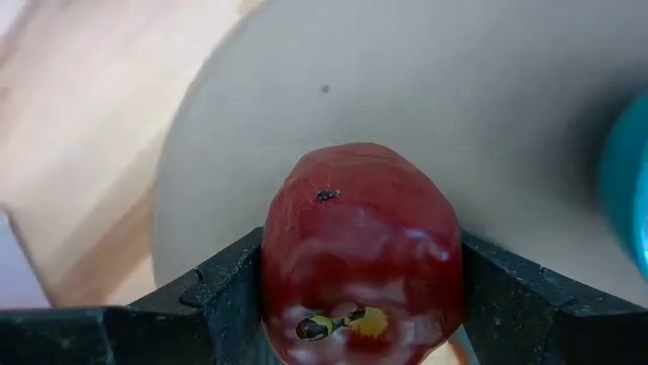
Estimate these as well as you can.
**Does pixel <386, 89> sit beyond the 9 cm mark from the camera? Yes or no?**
Yes

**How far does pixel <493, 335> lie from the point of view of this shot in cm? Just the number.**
8

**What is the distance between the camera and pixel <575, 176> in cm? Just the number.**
21

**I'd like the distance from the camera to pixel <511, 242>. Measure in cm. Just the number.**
21

